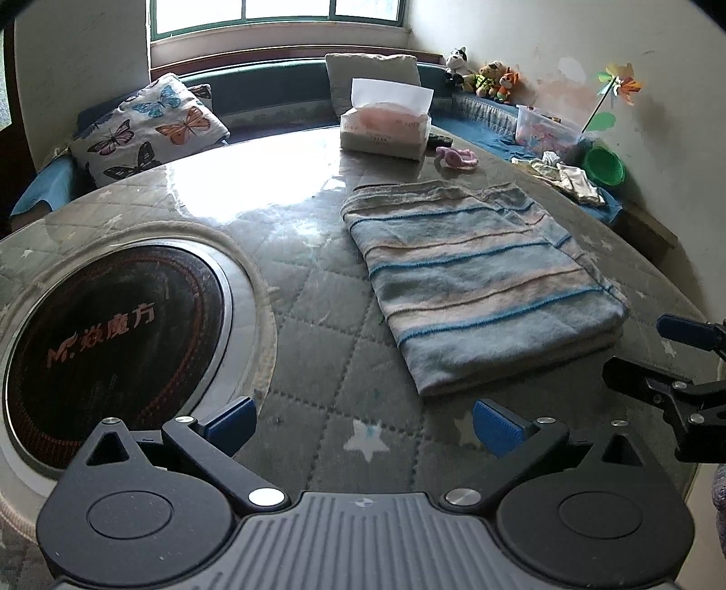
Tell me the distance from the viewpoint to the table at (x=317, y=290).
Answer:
around 24.9 centimetres
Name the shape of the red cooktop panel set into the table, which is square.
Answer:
Round
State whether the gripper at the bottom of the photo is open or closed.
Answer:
Open, with jaws apart
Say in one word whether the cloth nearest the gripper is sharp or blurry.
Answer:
Sharp
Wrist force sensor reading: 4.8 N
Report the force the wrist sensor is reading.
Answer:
The wrist force sensor reads 4.8 N.
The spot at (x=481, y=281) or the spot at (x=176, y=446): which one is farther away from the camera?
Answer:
the spot at (x=481, y=281)
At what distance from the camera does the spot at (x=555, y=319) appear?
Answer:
around 21.5 centimetres
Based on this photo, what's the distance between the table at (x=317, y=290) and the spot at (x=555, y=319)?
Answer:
around 17.6 centimetres
